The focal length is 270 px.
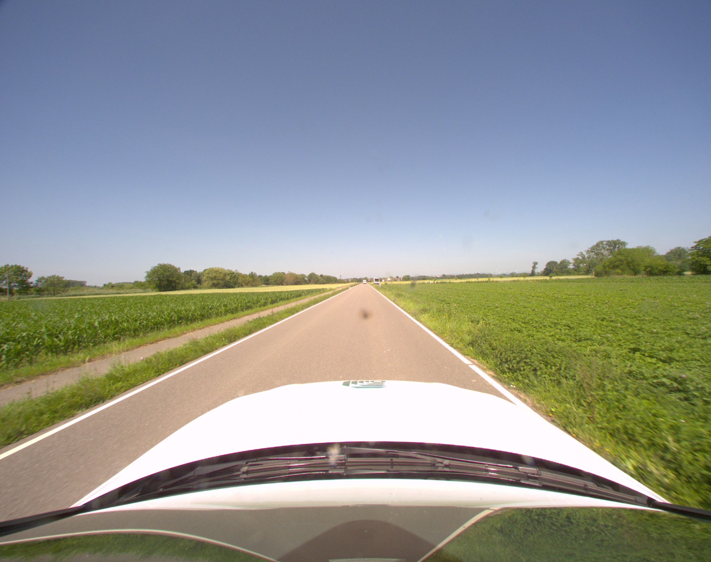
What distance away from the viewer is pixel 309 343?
22.1 ft

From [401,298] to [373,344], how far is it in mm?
13447

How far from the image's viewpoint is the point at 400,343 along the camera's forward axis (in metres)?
6.46

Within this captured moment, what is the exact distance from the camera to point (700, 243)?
6947 cm

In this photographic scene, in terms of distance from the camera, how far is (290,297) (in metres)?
32.5

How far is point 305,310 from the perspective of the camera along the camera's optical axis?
16.0 meters

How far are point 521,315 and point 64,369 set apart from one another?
15.1 m

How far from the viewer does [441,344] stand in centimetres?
629

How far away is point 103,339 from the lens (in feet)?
31.7

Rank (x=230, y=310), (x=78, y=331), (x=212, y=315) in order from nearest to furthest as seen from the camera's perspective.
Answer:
(x=78, y=331)
(x=212, y=315)
(x=230, y=310)

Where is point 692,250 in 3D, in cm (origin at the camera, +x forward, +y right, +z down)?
(6950, 8666, -731)

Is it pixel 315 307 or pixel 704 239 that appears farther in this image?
pixel 704 239

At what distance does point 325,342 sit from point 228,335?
322 centimetres

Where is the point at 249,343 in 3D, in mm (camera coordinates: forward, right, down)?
(7357, -3075, 1735)

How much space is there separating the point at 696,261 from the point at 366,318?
10646cm

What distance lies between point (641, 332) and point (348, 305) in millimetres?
12949

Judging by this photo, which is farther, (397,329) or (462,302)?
(462,302)

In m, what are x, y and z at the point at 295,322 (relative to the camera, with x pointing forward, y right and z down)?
(11.03, -2.72, 1.75)

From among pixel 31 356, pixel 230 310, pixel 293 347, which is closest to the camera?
pixel 293 347

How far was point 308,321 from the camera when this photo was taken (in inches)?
425

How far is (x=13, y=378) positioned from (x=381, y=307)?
1306 cm

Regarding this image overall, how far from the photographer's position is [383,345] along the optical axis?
628 cm

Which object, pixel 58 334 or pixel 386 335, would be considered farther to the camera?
pixel 58 334
